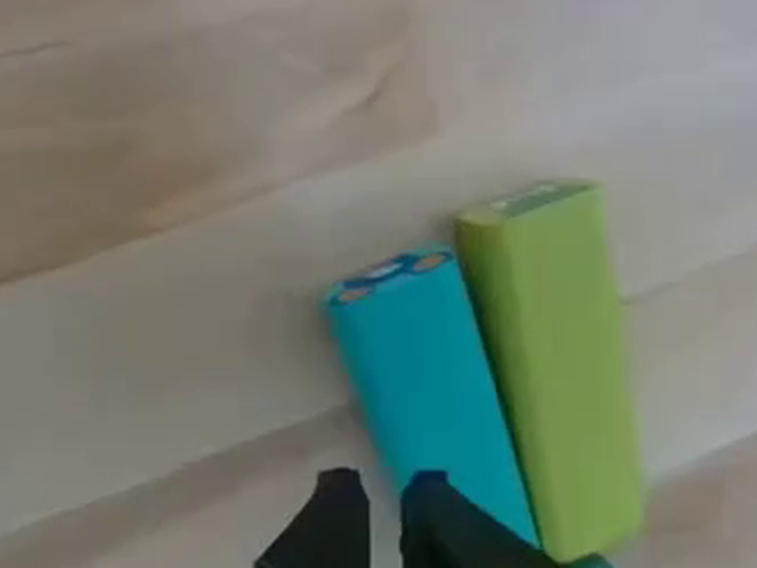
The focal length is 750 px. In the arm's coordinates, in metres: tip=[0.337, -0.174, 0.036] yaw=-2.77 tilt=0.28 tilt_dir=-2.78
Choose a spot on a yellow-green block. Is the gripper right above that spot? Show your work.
Yellow-green block: at (555, 365)
Where the gripper would land: (310, 397)
Gap right in the image ≈ 0.045 m
Gap up in the image ≈ 0.007 m
Image right, in the arm's axes = (cos(yaw), sin(yaw)) = (cos(-2.77), sin(-2.77)) = (-0.932, -0.363)
Image up, in the arm's axes = (-sin(yaw), cos(yaw)) = (0.363, -0.932)
Move = gap right × image right + gap up × image up = 0.045 × (-0.932, -0.363) + 0.007 × (0.363, -0.932) = (-0.039, -0.023) m
Goal = tip + move = (0.337, -0.174) + (-0.039, -0.023) = (0.298, -0.197) m
Length of the move = √((-0.039)² + (-0.023)²) = 0.045 m
Lined up (within 0.02 m)? 0.045 ≥ 0.02, so no
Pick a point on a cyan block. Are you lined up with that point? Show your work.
Cyan block: at (416, 377)
Where the gripper would land: (310, 397)
Gap right in the image ≈ 0.016 m
Gap up in the image ≈ 0.008 m
Image right, in the arm's axes = (cos(yaw), sin(yaw)) = (cos(-2.77), sin(-2.77)) = (-0.932, -0.363)
Image up, in the arm's axes = (-sin(yaw), cos(yaw)) = (0.363, -0.932)
Move = gap right × image right + gap up × image up = 0.016 × (-0.932, -0.363) + 0.008 × (0.363, -0.932) = (-0.012, -0.013) m
Goal = tip + move = (0.337, -0.174) + (-0.012, -0.013) = (0.325, -0.187) m
Length of the move = √((-0.012)² + (-0.013)²) = 0.018 m
Lined up (within 0.02 m)? 0.018 < 0.02, so yes
